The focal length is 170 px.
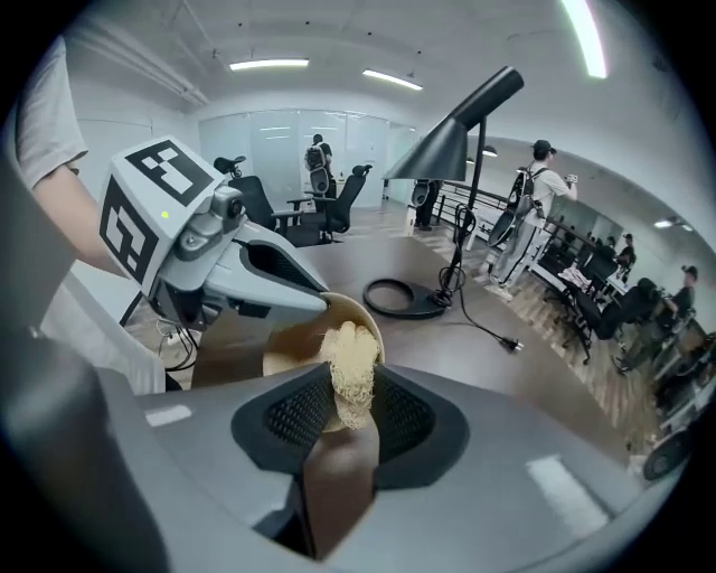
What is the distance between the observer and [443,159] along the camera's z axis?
213 millimetres

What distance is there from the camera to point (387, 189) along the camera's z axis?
15.670ft

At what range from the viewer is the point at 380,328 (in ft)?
1.13

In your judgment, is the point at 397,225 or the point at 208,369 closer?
the point at 208,369

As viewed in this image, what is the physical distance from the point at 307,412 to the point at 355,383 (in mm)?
32

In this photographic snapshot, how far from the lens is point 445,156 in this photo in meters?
0.21

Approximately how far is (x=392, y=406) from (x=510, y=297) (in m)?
2.42

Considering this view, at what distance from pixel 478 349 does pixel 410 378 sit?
0.34 meters

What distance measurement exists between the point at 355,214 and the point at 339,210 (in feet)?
6.97

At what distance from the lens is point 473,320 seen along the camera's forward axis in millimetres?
370

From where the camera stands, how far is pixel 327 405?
0.301 feet

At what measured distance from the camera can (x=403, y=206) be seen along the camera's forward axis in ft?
15.63

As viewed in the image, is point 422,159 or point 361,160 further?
point 361,160

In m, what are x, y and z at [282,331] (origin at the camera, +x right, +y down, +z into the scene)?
(-0.076, 0.053, 0.164)

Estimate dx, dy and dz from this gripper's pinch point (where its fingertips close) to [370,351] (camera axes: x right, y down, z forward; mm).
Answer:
(18, -3, 8)

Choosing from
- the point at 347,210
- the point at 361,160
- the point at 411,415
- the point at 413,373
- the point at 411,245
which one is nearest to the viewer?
the point at 411,415

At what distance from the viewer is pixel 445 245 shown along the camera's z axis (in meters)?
2.66

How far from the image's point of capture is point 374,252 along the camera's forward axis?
2.032ft

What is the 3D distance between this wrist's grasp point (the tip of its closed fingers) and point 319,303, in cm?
5.5

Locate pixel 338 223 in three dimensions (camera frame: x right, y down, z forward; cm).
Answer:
(-19.6, -65.4, 183.5)

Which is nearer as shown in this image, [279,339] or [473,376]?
[279,339]

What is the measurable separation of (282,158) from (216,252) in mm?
4264

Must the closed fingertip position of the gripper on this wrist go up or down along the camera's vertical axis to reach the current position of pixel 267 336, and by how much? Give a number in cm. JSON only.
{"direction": "down", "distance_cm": 5.6}

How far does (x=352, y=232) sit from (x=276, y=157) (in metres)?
2.50

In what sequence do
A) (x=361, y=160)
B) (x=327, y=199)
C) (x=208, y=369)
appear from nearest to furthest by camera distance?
(x=208, y=369)
(x=327, y=199)
(x=361, y=160)

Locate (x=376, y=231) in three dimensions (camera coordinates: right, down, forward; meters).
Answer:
(0.372, -0.906, 2.956)

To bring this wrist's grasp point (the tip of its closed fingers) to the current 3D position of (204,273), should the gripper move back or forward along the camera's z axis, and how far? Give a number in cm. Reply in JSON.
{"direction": "back", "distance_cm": 1.9}
